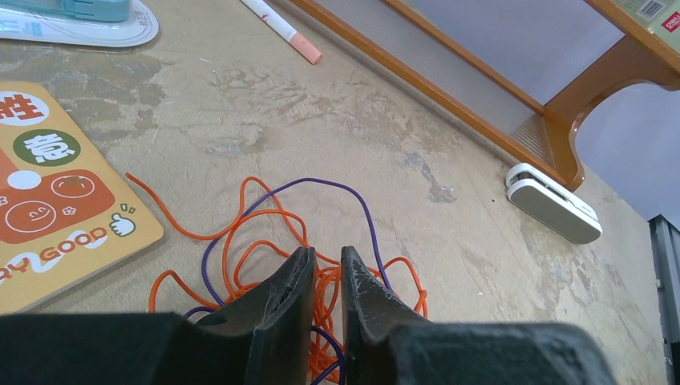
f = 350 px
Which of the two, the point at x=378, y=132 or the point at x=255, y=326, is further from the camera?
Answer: When the point at x=378, y=132 and the point at x=255, y=326 are compared by camera distance, the farther is the point at x=378, y=132.
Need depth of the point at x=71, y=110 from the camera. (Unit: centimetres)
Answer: Seen from the camera, the point at x=71, y=110 lies at a depth of 17.5 centimetres.
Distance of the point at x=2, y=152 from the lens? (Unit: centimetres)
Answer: The distance from the camera to the point at x=2, y=152 is 13.9 centimetres.
